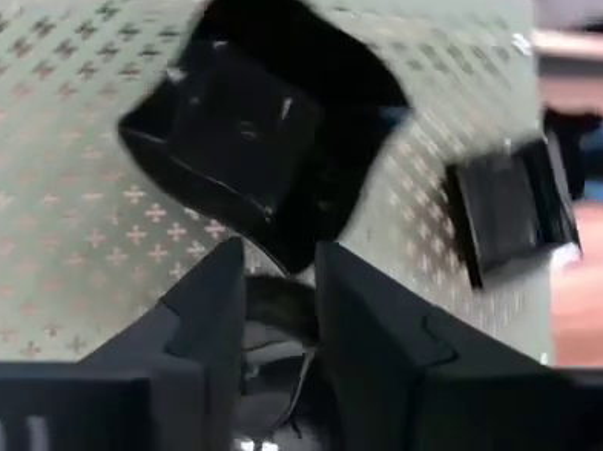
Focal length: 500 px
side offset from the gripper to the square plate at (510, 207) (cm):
right by 11.9
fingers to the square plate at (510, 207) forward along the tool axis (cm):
12.5
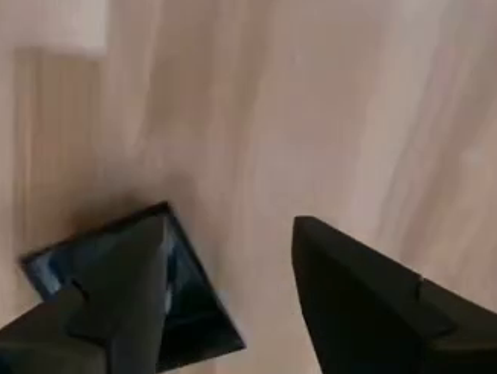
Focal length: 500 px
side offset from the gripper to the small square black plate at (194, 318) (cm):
left by 0.9
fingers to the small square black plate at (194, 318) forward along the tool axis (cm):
4.8
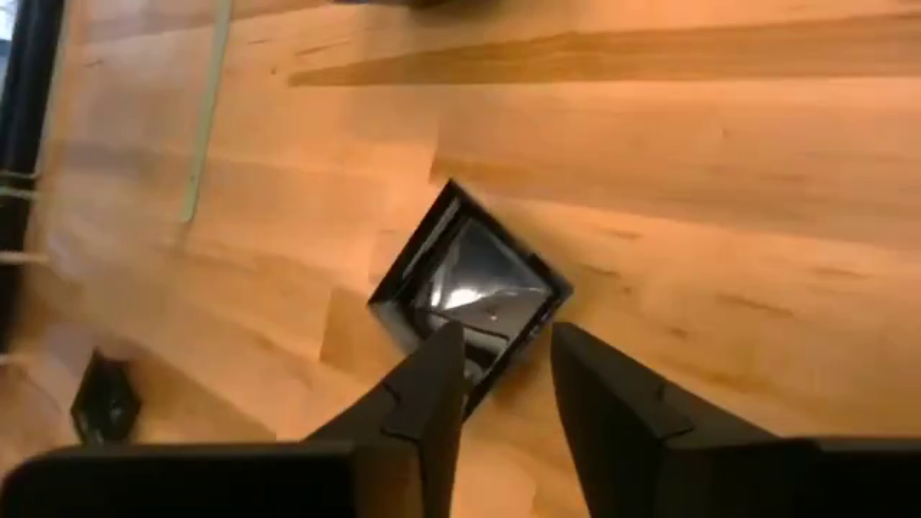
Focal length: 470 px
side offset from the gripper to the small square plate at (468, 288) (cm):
left by 1.1
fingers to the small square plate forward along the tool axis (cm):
6.7
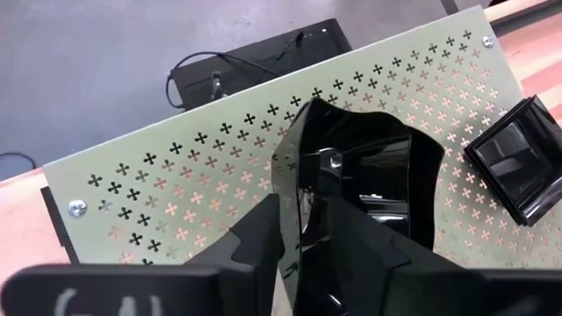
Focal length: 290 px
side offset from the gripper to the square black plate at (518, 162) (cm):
right by 14.8
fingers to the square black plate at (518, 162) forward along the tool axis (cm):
8.2
